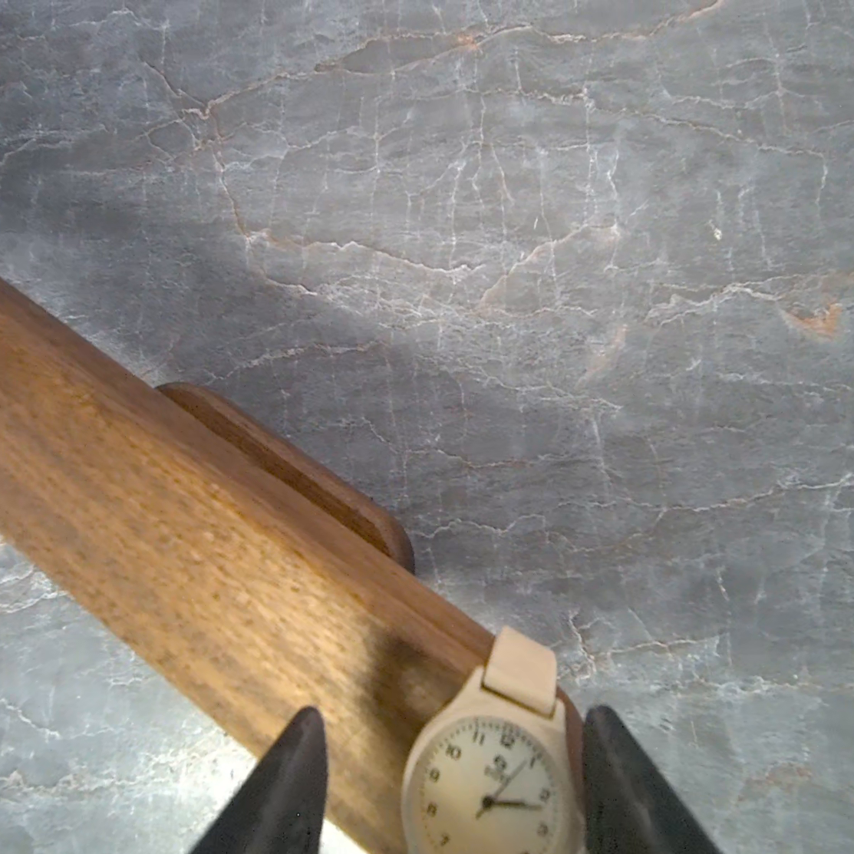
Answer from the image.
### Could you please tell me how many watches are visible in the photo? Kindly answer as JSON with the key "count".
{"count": 1}

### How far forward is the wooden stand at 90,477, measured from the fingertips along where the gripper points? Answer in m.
about 0.042 m

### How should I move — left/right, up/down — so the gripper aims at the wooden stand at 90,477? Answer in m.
left by 0.085 m and up by 0.028 m

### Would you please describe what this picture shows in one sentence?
A pale wristwatch rests on the end of a brown wooden stand on a grey, veined stone-look surface, with two dark gripper fingers at the bottom edge.

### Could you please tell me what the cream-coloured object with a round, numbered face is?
A wristwatch

